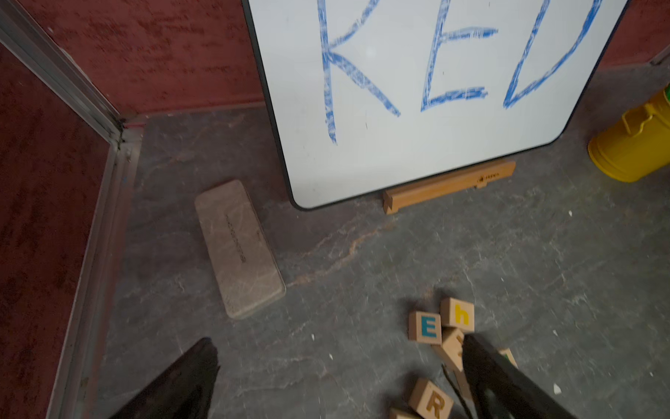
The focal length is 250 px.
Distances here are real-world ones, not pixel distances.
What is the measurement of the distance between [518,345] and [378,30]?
0.37 metres

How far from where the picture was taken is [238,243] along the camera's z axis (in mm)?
309

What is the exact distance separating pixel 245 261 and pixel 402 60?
0.27 m

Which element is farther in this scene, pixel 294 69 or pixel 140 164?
pixel 140 164

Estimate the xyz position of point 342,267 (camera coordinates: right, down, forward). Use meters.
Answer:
(0.010, 0.073, 0.337)

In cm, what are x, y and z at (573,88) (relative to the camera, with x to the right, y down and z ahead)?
(31.8, -15.1, 32.5)

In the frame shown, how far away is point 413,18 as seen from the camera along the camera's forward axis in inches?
8.72

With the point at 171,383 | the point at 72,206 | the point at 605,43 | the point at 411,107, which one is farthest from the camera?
the point at 72,206

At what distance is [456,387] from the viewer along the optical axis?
0.935 ft

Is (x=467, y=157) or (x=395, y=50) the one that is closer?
(x=395, y=50)

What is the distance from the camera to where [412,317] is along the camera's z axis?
299 mm

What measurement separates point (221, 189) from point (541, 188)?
0.50 m

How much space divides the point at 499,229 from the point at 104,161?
0.66m

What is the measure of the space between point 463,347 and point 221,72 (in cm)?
48.4

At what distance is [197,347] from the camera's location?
0.09 m

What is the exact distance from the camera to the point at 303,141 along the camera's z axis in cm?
25.9

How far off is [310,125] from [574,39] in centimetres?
32.3

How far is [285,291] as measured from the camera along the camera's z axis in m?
0.32

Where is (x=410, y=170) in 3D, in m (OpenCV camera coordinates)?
(0.099, -0.048, 0.326)

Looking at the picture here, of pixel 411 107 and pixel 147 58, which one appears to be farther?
pixel 147 58

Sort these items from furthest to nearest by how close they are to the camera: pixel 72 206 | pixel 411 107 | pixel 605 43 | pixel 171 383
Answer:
pixel 72 206 > pixel 605 43 > pixel 411 107 > pixel 171 383

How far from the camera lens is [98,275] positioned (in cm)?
35.4

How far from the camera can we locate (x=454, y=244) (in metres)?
0.36
